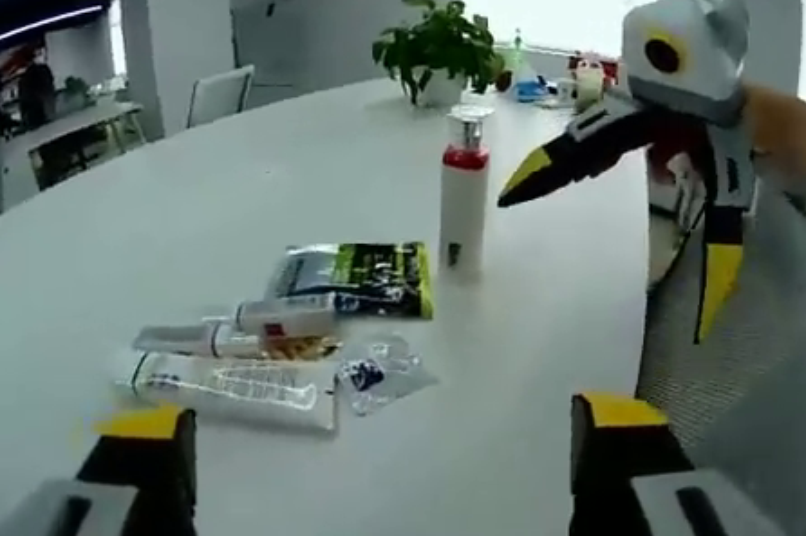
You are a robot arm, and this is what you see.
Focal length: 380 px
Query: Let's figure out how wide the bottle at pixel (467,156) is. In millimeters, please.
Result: approximately 42 millimeters
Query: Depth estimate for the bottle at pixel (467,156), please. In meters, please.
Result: approximately 0.318 meters
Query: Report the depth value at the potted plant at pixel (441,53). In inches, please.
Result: approximately 37.2 inches
